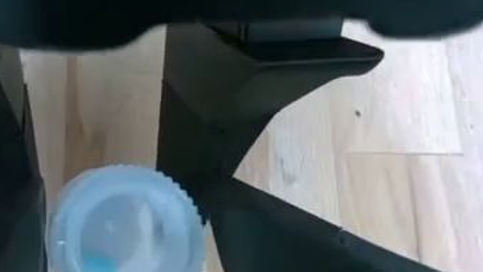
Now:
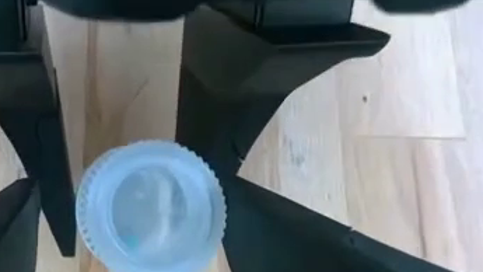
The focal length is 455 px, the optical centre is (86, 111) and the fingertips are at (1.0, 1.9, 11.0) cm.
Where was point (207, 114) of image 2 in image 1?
[191, 133]
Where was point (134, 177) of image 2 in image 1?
[105, 205]
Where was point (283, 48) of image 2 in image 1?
[270, 65]
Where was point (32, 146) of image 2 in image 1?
out of view
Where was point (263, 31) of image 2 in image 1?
[249, 47]
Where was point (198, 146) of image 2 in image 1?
[179, 168]
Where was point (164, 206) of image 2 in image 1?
[140, 235]
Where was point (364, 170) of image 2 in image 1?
[359, 186]
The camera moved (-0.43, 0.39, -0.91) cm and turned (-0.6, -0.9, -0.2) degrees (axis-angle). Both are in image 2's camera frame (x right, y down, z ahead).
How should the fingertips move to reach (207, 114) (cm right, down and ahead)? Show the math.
In image 1: (191, 133)
Lens distortion: small
Corrected for the turn = (191, 133) rotated by (0.6, 0.9, 0.2) degrees = (198, 129)
Disparity in y = 129 - 114 = 15 px
Pixels from centre = 129 - 111 = 18 px
Depth = (focal length * move down - pixels from centre * move ahead) / disparity = (455 * 0.39 - 18 * (-0.91)) / 15 = (177.45 - (-16.38)) / 15 = 193.83 / 15 = 12.9 cm
Right of the camera = (x - centre x) * depth / focal length = (207 - 86) * 12.9 / 455 = 3.4 cm
Down from the camera = (y - centre y) * depth / focal length = (114 - 111) * 12.9 / 455 = 0.1 cm
From the fingertips = (right, down, depth) - fingertips = (3.4, 0.1, 12.9) - (1.0, 1.9, 11.0) = (2.4, -1.8, 1.9) cm
Between the fingers? no
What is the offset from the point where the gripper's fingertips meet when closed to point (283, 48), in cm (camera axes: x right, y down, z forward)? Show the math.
In image 1: (270, 65)
Lens distortion: small
Corrected for the turn = (270, 65) rotated by (0.6, 0.9, 0.2) degrees = (279, 61)
Disparity in y = 61 - 48 = 13 px
Pixels from centre = 61 - 111 = -50 px
Depth = (focal length * move down - pixels from centre * move ahead) / disparity = (455 * 0.39 - (-50) * (-0.91)) / 13 = (177.45 - 45.5) / 13 = 131.95 / 13 = 10.1 cm
Right of the camera = (x - centre x) * depth / focal length = (283 - 86) * 10.1 / 455 = 4.4 cm
Down from the camera = (y - centre y) * depth / focal length = (48 - 111) * 10.1 / 455 = -1.4 cm
From the fingertips = (right, down, depth) - fingertips = (4.4, -1.4, 10.1) - (1.0, 1.9, 11.0) = (3.4, -3.3, -0.9) cm
Between the fingers? no
